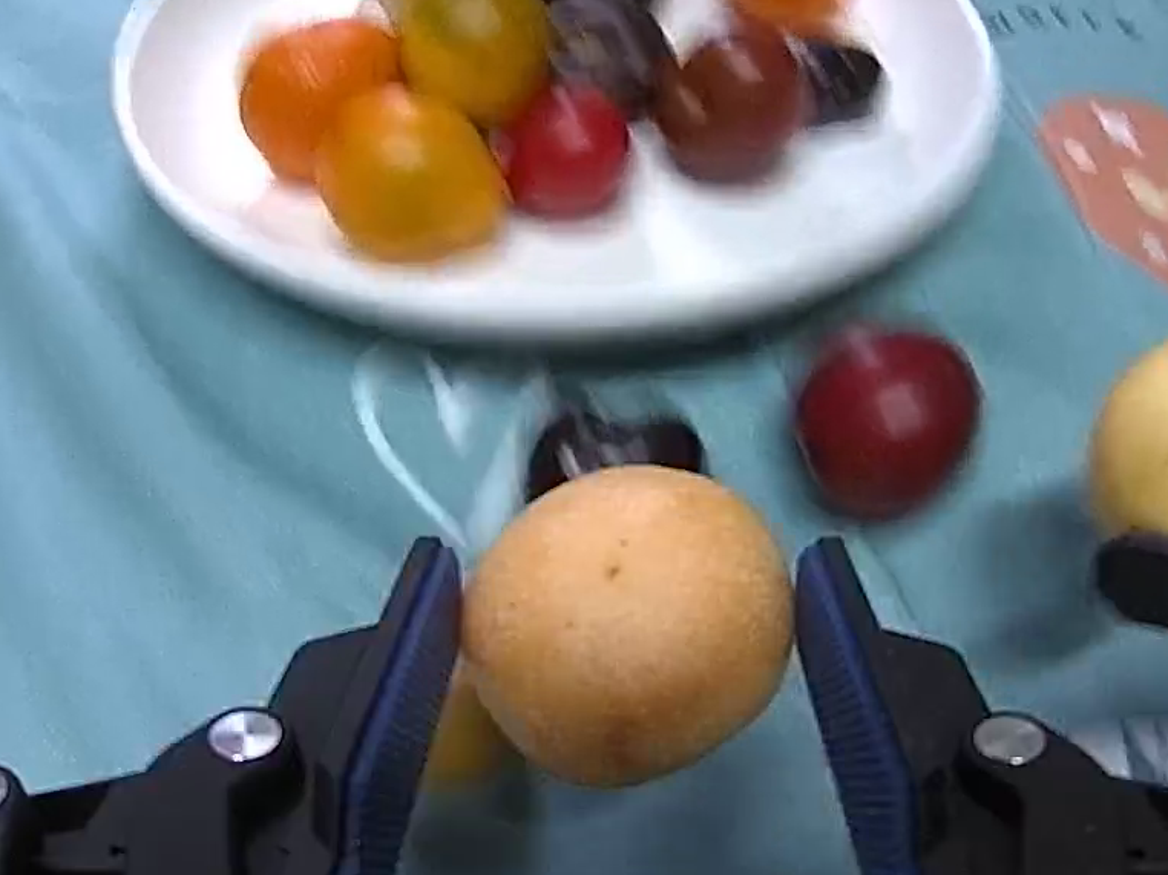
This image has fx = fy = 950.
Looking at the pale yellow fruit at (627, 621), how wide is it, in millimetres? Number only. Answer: 43
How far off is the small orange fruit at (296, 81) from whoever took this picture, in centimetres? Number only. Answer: 21.4
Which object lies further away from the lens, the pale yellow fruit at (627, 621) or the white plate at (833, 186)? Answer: white plate
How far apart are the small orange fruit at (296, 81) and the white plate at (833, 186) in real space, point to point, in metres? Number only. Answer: 0.140
